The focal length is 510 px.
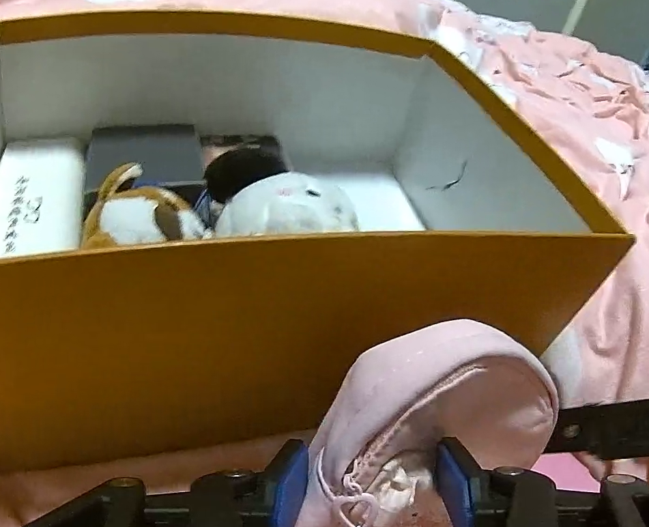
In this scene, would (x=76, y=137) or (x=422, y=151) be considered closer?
(x=76, y=137)

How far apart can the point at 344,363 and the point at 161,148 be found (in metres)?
0.194

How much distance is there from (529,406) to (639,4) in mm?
2487

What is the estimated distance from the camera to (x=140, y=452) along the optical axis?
19.1 centimetres

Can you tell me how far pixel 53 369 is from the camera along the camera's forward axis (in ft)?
0.473

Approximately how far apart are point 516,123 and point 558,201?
0.057 m

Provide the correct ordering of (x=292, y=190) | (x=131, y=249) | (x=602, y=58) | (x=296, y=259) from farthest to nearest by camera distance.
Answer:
(x=602, y=58), (x=292, y=190), (x=296, y=259), (x=131, y=249)

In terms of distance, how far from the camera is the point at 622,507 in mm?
72

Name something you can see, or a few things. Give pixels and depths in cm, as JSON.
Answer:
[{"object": "white plush", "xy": [284, 205], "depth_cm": 22.9}, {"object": "brown plush", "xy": [138, 216], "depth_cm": 20.8}, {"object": "pale pink zip pouch", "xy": [431, 414], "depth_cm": 13.4}, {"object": "open orange box", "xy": [213, 352], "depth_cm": 16.5}]

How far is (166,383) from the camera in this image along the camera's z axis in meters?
0.167

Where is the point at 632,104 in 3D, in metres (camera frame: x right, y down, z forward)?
(0.534, -0.304, 0.758)

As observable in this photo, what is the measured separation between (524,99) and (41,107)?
591mm

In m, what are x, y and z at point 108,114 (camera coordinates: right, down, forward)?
(-0.144, -0.102, 0.308)

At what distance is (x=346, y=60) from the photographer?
1.105ft

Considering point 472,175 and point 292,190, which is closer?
point 292,190

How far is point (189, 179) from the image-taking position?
0.289 meters

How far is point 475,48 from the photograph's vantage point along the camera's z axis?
2.223 ft

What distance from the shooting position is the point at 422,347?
0.138 meters
